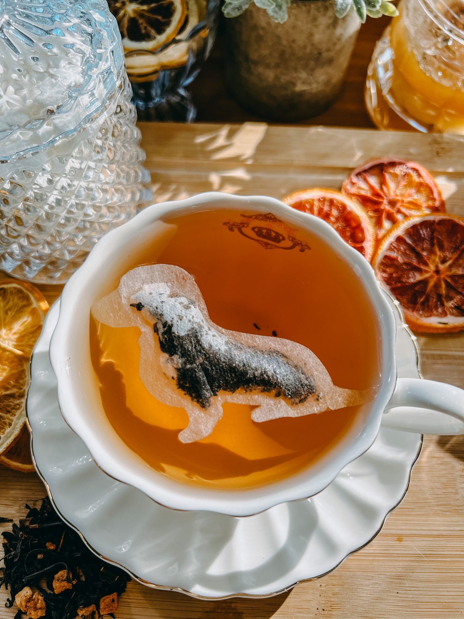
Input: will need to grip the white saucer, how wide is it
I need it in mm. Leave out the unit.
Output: 116
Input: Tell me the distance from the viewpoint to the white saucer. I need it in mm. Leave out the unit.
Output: 252
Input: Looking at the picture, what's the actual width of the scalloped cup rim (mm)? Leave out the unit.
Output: 102
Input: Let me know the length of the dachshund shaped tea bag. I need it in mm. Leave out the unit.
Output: 93
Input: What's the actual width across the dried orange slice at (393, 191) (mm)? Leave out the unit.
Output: 42
